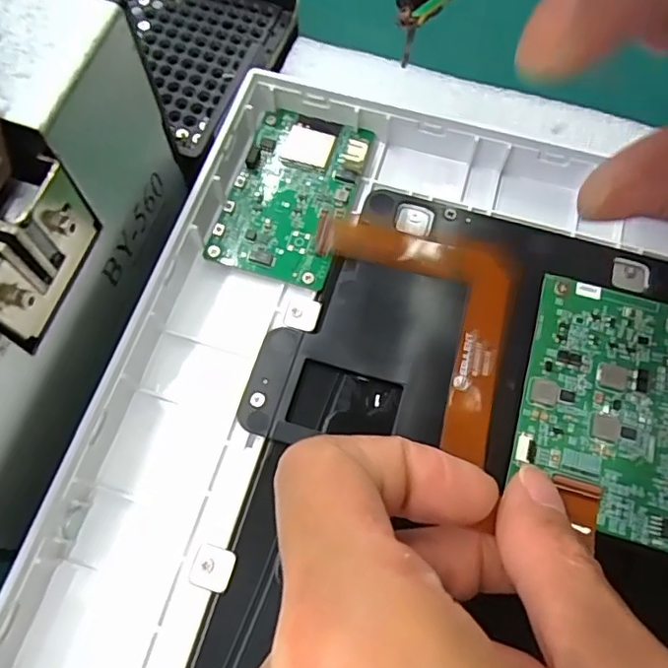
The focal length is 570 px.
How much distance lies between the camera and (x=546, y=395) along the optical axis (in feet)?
0.514

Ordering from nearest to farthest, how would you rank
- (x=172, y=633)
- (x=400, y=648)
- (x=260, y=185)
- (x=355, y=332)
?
(x=400, y=648) → (x=172, y=633) → (x=355, y=332) → (x=260, y=185)

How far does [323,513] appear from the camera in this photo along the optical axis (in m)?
0.098

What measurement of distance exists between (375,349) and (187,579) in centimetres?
8.0

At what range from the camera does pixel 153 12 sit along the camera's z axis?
22.1cm

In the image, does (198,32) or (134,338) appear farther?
(198,32)

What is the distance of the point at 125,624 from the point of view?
0.472ft

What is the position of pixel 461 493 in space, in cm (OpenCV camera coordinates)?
(2.8, 3.5, 12.3)

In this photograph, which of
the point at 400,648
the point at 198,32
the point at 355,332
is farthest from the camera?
the point at 198,32

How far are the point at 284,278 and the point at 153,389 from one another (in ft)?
0.169

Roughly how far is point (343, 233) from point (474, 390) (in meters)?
0.064

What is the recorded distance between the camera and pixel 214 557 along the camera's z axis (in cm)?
14.8

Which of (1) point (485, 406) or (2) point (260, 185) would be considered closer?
(1) point (485, 406)

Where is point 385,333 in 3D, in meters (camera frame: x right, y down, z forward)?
(0.015, 0.000, 0.168)

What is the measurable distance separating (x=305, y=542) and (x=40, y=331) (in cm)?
8.4

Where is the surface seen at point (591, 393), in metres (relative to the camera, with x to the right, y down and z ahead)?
(0.072, 0.017, 0.158)

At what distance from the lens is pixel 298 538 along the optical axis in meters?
0.097

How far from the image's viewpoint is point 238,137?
0.189 meters

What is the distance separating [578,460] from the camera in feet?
0.497

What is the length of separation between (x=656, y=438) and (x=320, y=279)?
0.344 ft

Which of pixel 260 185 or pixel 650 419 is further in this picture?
pixel 260 185

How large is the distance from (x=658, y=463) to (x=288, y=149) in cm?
14.8

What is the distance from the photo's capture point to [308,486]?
106 millimetres
